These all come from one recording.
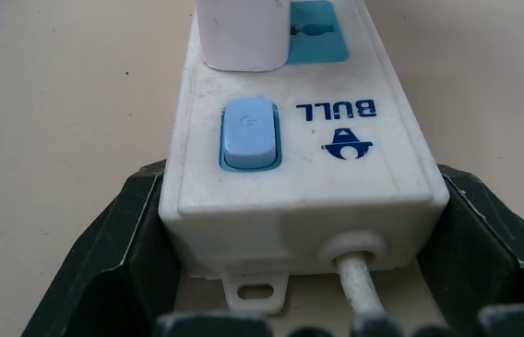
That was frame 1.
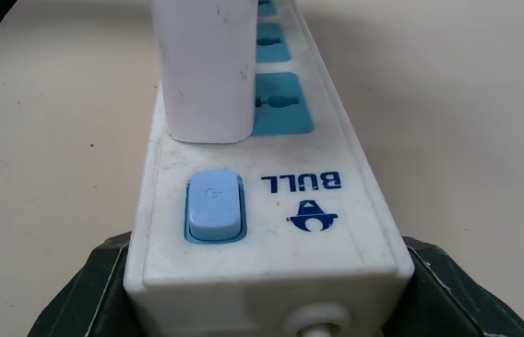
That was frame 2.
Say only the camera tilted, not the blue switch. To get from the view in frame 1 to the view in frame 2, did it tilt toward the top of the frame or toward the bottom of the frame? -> Toward the top of the frame.
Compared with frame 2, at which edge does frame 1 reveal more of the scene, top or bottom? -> Bottom.
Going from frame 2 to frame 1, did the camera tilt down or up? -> Down.
